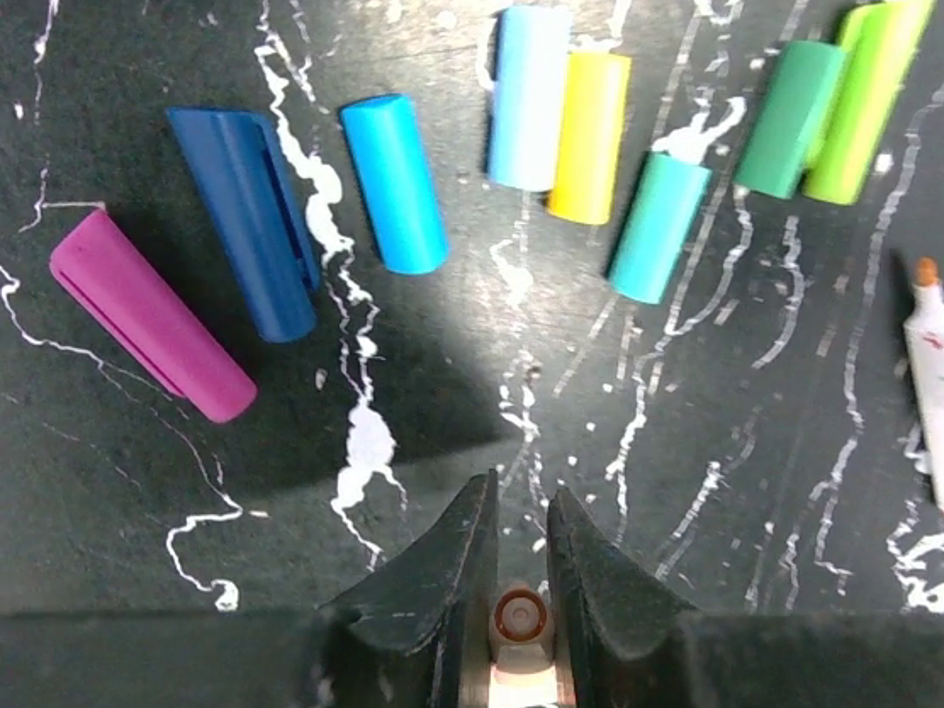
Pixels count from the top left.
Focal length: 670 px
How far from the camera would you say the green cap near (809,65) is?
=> 5.3 inches
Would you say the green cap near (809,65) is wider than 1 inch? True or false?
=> false
